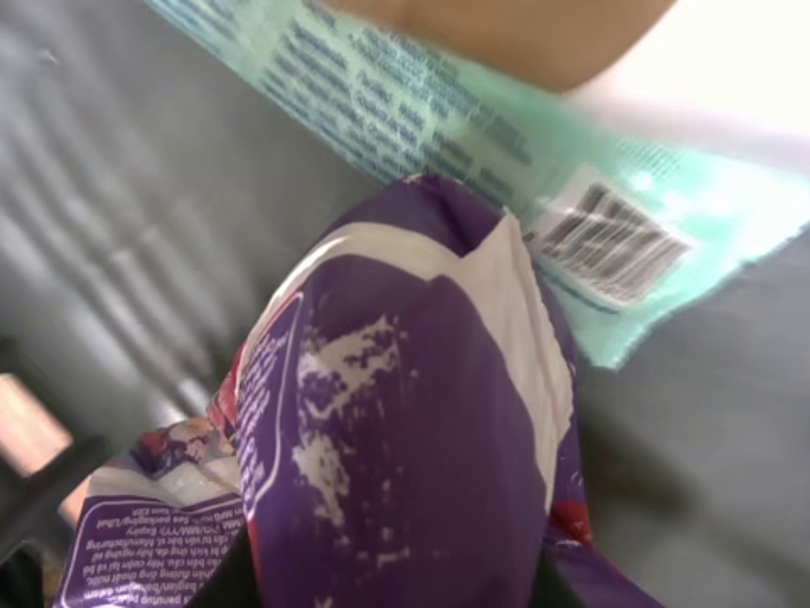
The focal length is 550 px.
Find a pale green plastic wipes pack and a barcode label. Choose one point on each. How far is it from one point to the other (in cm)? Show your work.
Pale green plastic wipes pack: at (648, 217), depth ≈ 10.2 cm
Barcode label: at (606, 244), depth ≈ 10.6 cm
Gap in the image plane ≈ 0.8 cm
Depth gap = 10.6 − 10.2 = 0.4 cm
Distance = √(gap in the image plane² + depth gap²) = √(0.8² + 0.4²) = 0.9 cm
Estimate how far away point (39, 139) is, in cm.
13.2
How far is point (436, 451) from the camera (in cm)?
6.0
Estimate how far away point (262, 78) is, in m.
0.112
